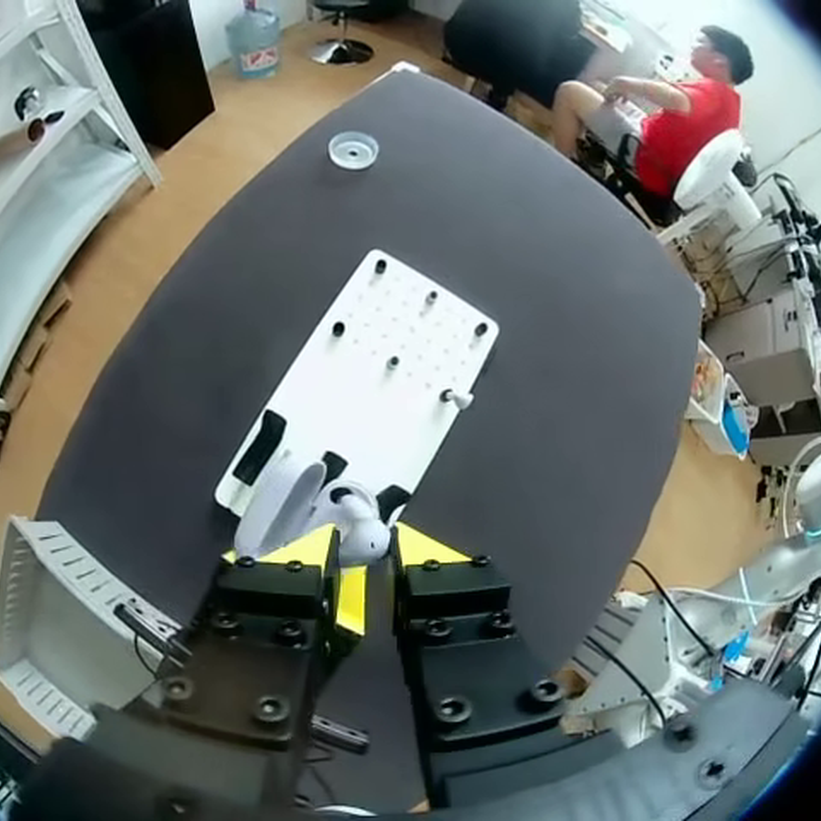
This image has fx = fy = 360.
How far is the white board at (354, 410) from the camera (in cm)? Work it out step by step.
Real span ~ 15.7 cm
Endpoints: (291, 367), (430, 462)
Span in the image = sqrt((430 - 291)**2 + (462 - 367)**2) = 168 px
Distance = focal length * real span / span in the image = 360 * 15.7 / 168 = 33.6 cm
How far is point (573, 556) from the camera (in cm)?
34.7
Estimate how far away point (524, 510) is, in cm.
34.6
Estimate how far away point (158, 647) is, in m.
0.12
